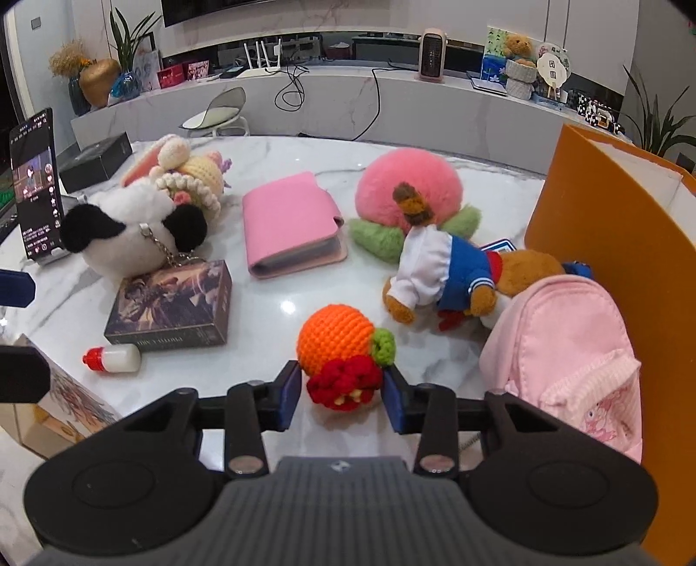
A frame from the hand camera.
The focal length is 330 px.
Q: Is the red flower at column 342, row 385 less than 6.6 centimetres wide?
A: yes
Q: To land on the pink mini backpack at column 559, row 348, should the orange box at column 593, row 215 move up or down on screen?
A: down
Q: which way does the pink mini backpack at column 559, row 348 need to move to get to the red flower at column 342, row 385? left or right?
A: left
